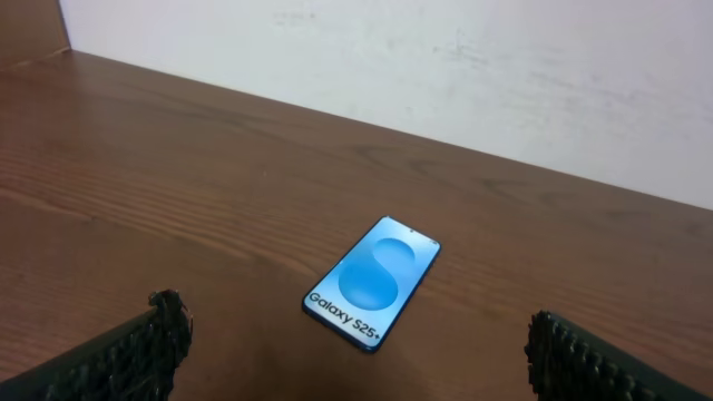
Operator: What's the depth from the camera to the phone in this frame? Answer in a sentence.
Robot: The camera is 0.314 meters from the phone.
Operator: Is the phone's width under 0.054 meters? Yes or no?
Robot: no
